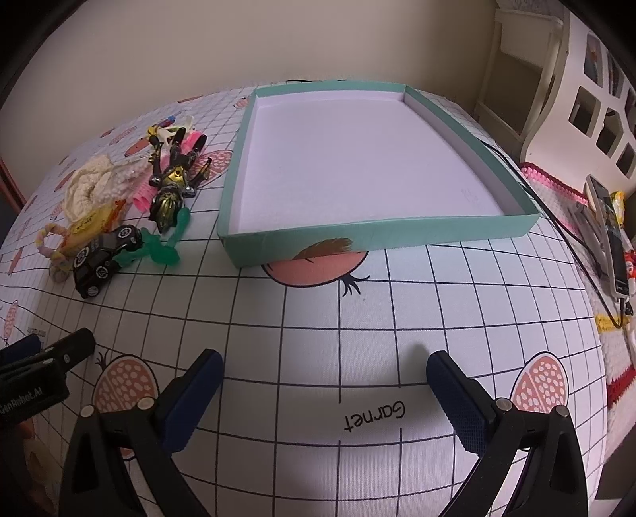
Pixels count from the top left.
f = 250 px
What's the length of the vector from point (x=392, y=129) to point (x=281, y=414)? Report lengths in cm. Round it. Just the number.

28

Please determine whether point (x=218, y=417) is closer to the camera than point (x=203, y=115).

yes

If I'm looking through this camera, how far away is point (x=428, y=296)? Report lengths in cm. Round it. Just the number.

13

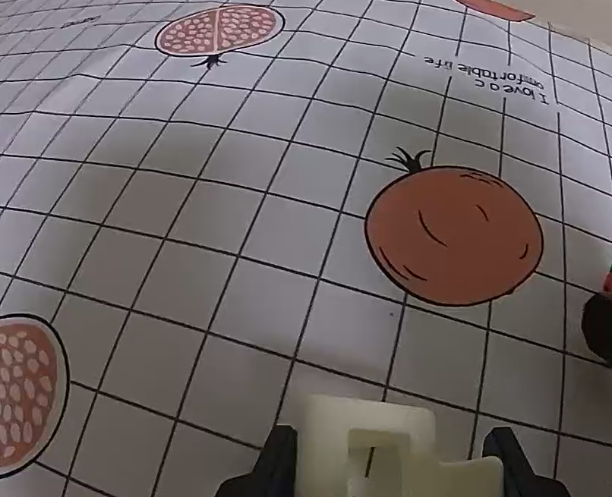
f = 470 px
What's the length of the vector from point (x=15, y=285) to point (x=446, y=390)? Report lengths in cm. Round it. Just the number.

16

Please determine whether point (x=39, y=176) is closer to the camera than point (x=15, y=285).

no

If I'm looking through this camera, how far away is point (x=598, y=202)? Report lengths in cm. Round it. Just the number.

17

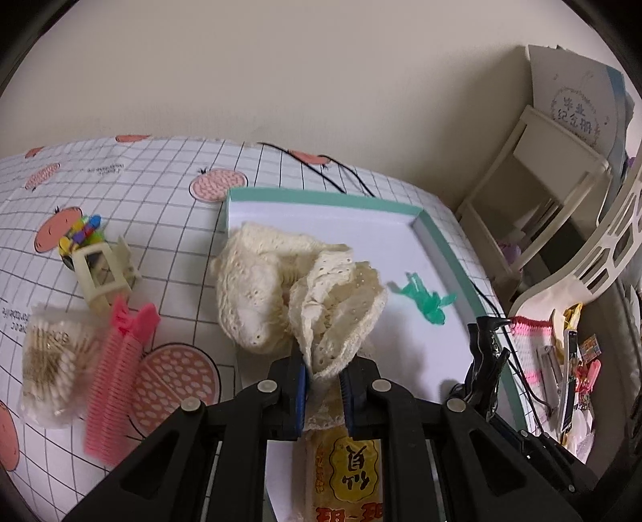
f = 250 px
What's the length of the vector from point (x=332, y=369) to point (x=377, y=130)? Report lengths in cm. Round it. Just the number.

39

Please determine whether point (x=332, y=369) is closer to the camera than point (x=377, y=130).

yes

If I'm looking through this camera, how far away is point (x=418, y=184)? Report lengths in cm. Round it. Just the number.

44

